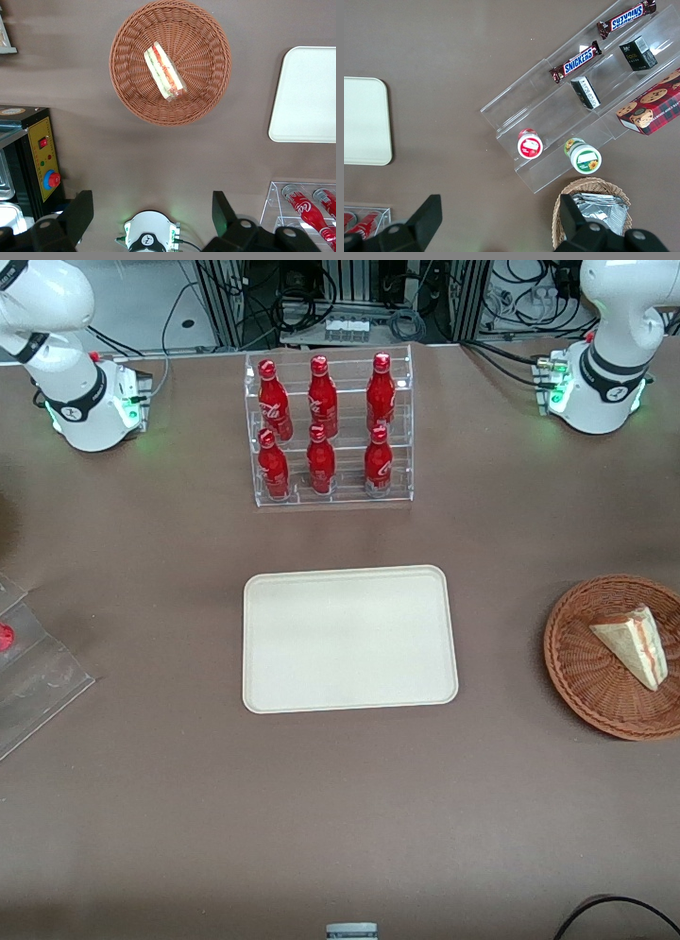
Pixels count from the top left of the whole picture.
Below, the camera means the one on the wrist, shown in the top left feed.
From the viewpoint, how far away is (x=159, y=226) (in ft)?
2.194

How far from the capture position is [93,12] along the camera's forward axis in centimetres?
49.4

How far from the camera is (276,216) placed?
2.351 ft

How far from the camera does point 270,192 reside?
2.225 feet

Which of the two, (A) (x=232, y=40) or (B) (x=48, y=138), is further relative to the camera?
(B) (x=48, y=138)

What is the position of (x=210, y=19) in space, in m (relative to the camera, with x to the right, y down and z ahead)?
(0.090, -0.239, 0.444)

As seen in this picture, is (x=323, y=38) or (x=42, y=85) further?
(x=42, y=85)

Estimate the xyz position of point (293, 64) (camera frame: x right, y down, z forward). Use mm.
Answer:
(325, -168, 528)

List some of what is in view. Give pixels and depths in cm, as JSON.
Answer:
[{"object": "sandwich", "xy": [165, 71], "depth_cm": 45.1}, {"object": "basket", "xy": [210, 89], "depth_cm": 52.9}]

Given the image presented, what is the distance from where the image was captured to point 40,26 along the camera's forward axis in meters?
0.508

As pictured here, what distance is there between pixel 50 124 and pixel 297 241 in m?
0.654

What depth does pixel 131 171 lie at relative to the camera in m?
0.665

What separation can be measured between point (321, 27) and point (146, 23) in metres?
0.426

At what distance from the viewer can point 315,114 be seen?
0.578 meters

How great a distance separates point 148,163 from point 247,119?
1.084 ft

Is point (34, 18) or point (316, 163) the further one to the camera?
point (316, 163)

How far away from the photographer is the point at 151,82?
1.780 feet

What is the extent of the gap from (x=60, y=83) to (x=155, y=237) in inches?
21.05
